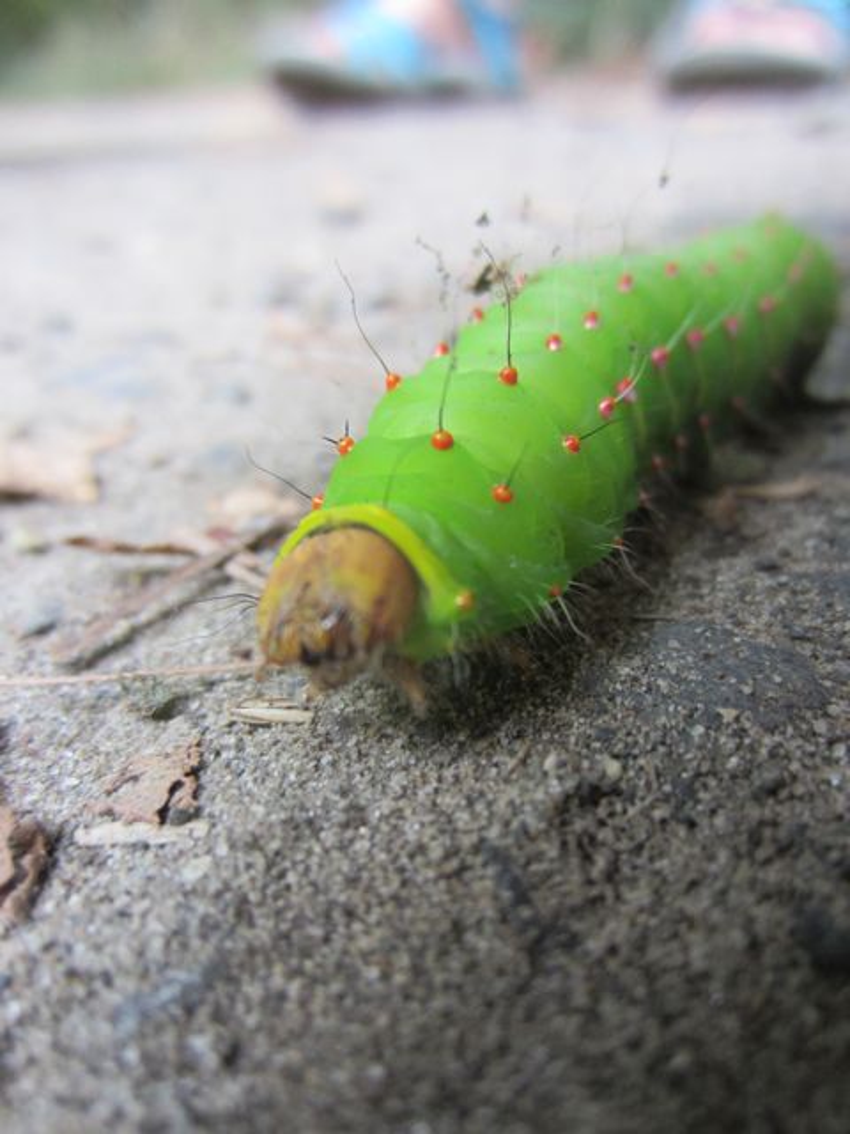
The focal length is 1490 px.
Checking: how far is the green caterpillar near (540, 445) from my camera right now? Round it.
Answer: 0.07 m.
Checking: how far is the dried leaf fragment near (154, 789) from my camera right now? Round it.
Answer: 0.07 m.
Checking: how far is the spot at pixel (716, 535) from my camera right now? Round it.
Answer: 0.09 m.
